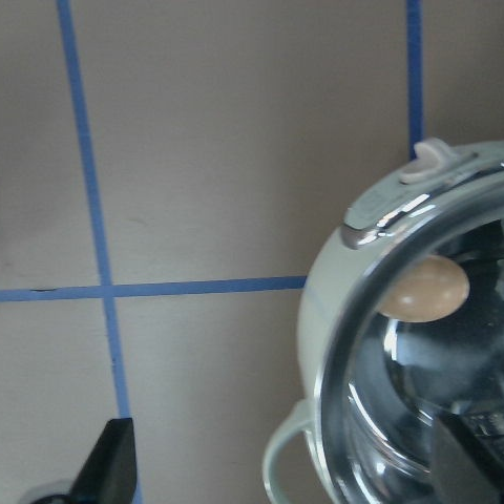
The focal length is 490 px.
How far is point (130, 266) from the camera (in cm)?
38.2
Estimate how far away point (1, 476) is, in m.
0.43
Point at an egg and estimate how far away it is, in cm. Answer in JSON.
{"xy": [433, 289], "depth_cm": 28.4}
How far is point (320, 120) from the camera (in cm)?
34.6
